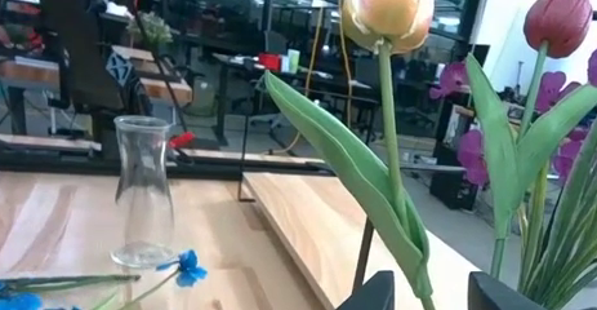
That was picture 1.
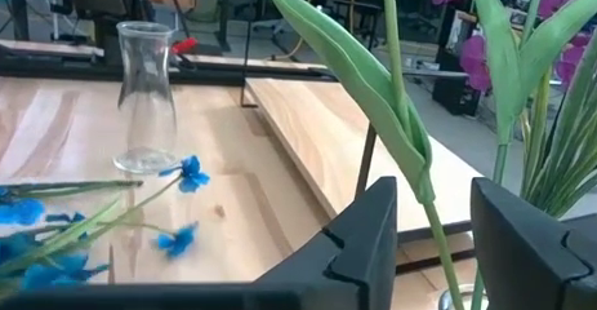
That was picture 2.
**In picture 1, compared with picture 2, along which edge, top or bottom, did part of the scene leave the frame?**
bottom

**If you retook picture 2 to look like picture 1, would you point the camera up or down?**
up

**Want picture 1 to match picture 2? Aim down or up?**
down

